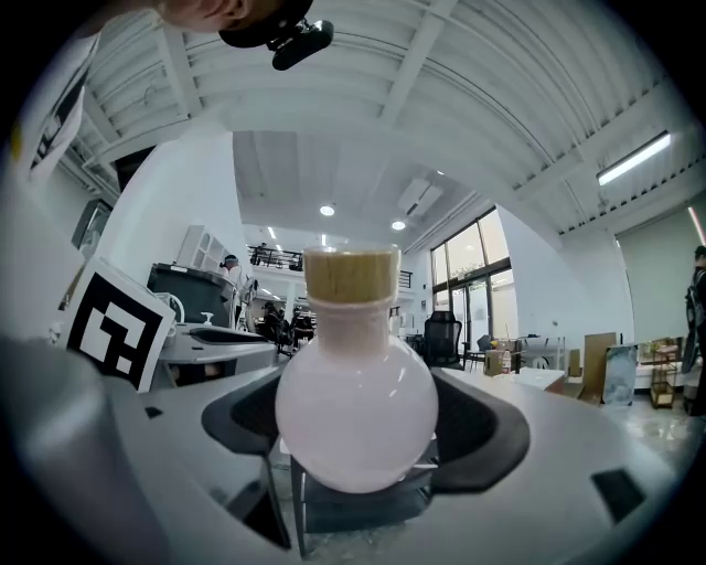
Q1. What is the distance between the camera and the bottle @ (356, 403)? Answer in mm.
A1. 62 mm

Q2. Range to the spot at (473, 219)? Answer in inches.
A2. 169.6 in

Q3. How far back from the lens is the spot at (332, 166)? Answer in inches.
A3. 164.0 in

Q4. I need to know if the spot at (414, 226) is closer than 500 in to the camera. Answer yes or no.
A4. yes

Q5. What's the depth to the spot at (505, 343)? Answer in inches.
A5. 105.7 in

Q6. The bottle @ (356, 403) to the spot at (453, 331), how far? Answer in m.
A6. 2.416 m

